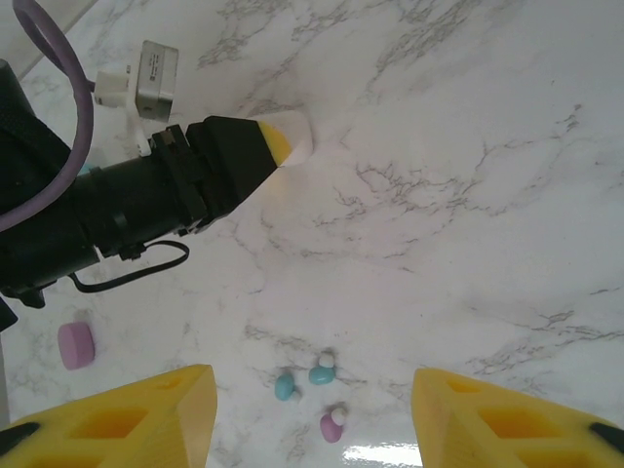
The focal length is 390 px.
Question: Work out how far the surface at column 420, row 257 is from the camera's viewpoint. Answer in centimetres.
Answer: About 27.5 cm from the camera.

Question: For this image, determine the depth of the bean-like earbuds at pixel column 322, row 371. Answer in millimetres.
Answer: 307 mm or so.

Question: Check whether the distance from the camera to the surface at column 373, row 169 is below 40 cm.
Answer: yes

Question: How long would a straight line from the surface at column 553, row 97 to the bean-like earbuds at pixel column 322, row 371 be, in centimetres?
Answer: I'd say 24.9 cm.

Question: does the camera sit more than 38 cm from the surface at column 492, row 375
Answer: no

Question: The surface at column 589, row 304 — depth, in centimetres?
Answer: Somewhere near 22.4 cm.

